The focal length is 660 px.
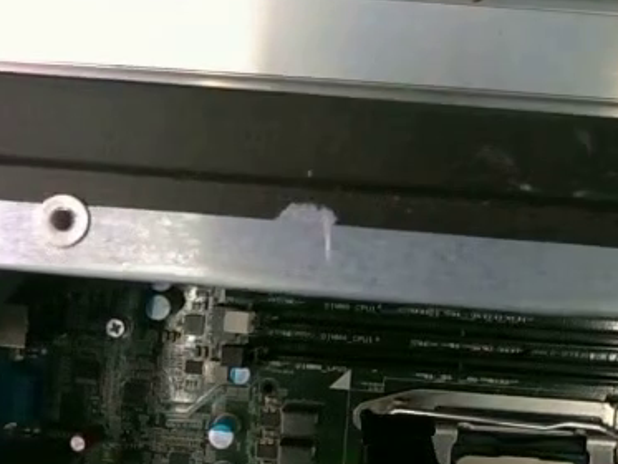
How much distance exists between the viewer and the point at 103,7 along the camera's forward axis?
23.7cm

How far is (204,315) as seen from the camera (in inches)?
8.43

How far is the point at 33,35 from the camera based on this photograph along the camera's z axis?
23.9cm

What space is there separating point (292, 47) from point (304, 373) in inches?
4.43

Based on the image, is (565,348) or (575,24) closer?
(565,348)

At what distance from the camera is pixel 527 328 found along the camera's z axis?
20.2 cm

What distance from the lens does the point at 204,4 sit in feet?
0.77

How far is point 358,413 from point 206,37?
5.48 inches

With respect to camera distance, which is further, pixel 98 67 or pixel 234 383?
pixel 98 67

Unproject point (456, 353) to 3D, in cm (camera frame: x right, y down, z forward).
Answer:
(4.6, 3.8, 20.7)

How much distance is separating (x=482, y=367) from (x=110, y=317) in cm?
11.9

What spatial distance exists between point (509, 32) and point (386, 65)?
46mm

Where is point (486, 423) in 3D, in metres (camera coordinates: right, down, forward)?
(0.055, 0.059, 0.204)

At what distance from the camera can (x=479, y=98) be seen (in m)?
0.23

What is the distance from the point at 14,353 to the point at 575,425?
176 millimetres

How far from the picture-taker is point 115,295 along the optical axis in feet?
0.71

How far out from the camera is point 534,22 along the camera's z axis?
0.23 metres

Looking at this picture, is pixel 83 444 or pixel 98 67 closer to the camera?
pixel 83 444

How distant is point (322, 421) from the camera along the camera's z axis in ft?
0.69

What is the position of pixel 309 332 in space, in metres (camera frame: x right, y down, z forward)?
(0.000, 0.031, 0.210)

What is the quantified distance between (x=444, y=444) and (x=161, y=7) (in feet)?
0.58
